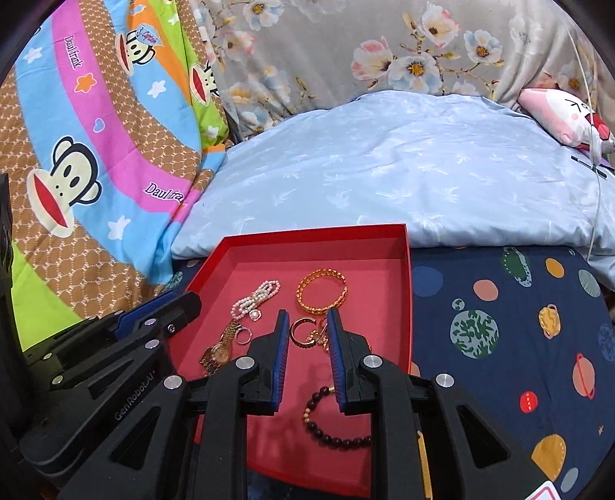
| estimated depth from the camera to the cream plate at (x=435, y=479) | no cream plate in this image |
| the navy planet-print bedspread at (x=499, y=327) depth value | 0.163 metres |
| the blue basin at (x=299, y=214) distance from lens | not in view |
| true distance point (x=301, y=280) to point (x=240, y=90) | 0.980 metres |
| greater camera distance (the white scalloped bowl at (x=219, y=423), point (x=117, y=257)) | not visible |
